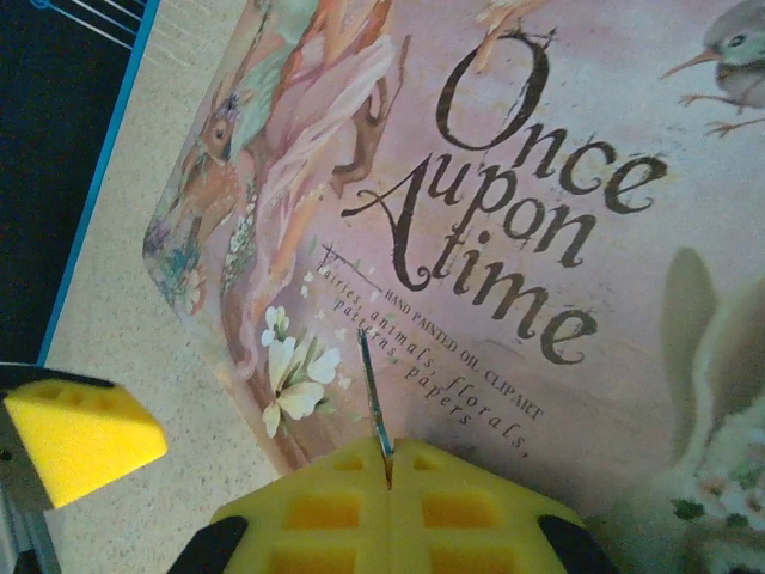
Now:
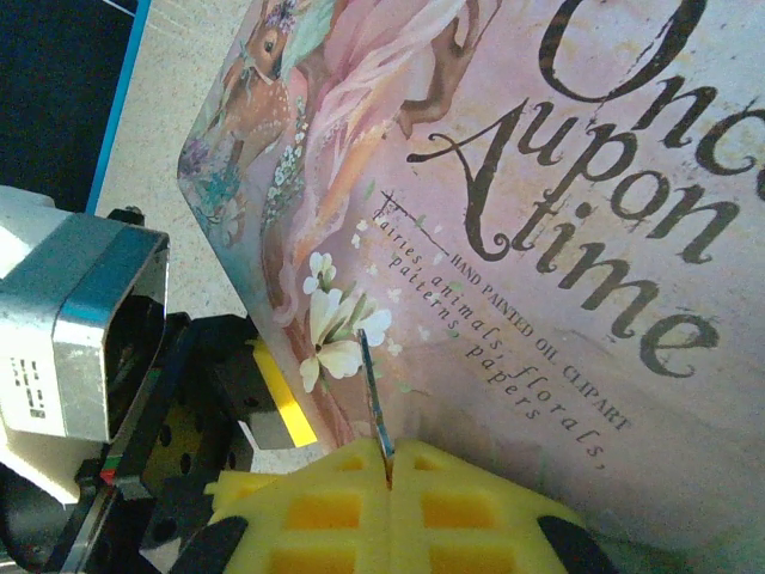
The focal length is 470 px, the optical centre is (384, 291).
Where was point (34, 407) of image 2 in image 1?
out of view
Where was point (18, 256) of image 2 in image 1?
out of view
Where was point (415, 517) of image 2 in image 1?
on the gripper
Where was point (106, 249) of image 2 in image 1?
moved
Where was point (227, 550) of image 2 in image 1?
on the gripper
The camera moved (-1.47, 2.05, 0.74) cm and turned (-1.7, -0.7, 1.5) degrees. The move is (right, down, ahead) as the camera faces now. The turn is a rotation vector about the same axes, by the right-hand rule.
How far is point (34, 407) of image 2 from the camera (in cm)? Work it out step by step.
Match in image 1: out of view, so can't triangulate
Estimated depth ≈ 10.6 cm
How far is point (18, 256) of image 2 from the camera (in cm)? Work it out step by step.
Match in image 1: out of view, so can't triangulate
Estimated depth ≈ 10.0 cm
